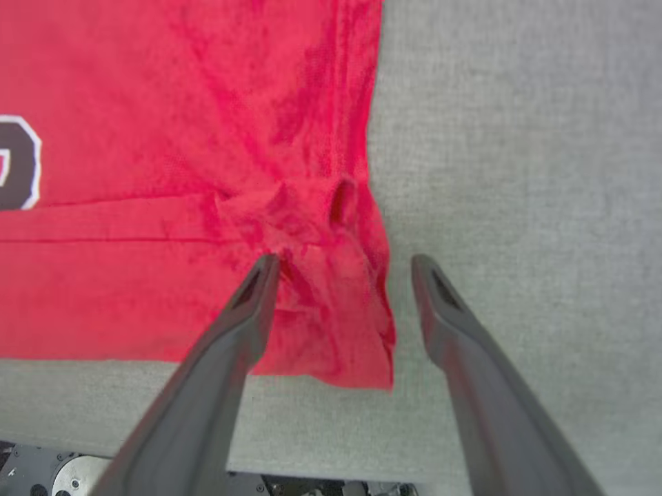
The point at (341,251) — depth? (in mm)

126 mm

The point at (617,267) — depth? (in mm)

127 mm

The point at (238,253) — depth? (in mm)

134 mm

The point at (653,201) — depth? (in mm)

125 mm

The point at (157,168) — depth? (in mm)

136 mm

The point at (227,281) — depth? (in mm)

134 mm

